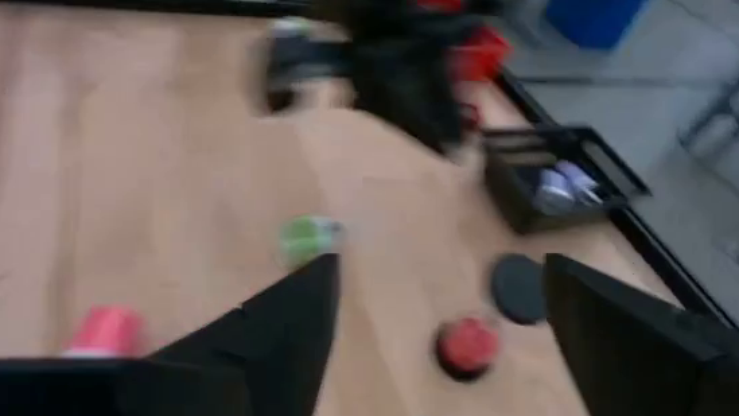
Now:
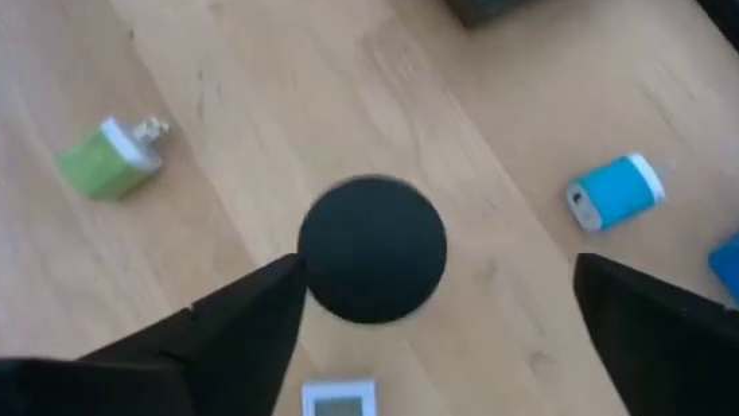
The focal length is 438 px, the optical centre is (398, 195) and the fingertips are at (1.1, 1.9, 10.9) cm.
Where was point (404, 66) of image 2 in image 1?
[481, 242]
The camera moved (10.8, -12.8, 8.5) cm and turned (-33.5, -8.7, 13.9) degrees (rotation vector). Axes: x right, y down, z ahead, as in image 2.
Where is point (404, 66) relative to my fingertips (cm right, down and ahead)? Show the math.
Match in image 1: (481, 242)
Lens distortion: small
Without the rotation = (481, 242) rotated by (33.5, 8.7, -13.9) degrees = (546, -71)
Parallax in x = 546 − 404 = 142 px
Pixels from centre = 546 − 398 = 148 px
Depth = (focal length × move right − pixels from centre × move ahead) ÷ parallax = (438 × 10.8 − 148 × 8.5) ÷ 142 = (4730.4 − 1258) ÷ 142 = 3472.4 ÷ 142 = 24.5 cm
Right of the camera = (x − centre x) × depth ÷ focal length = (404 − 398) × 24.5 ÷ 438 = 0.3 cm
Down from the camera = (y − centre y) × depth ÷ focal length = (66 − 195) × 24.5 ÷ 438 = -7.2 cm
From the fingertips = (right, down, depth) − fingertips = (0.3, -7.2, 24.5) − (1.1, 1.9, 10.9) = (-0.8, -9.1, 13.6) cm
Would closing now pinch that exact spot? no
